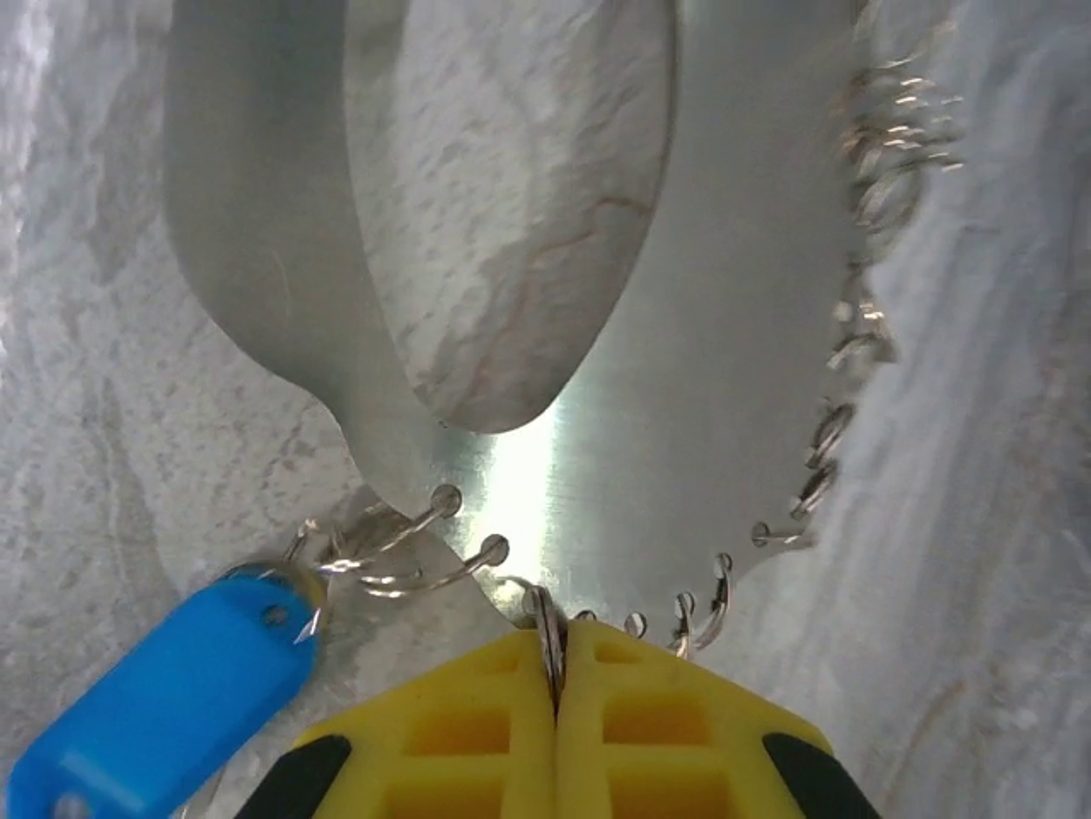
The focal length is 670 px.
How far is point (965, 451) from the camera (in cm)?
15.8
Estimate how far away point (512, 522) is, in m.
0.12
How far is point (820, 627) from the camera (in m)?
0.14
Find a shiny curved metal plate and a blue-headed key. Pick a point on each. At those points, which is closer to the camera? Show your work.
Shiny curved metal plate: at (682, 342), depth ≈ 12.7 cm
Blue-headed key: at (162, 707), depth ≈ 8.8 cm
Comparison: 8.8 < 12.7
Closer to the camera: blue-headed key
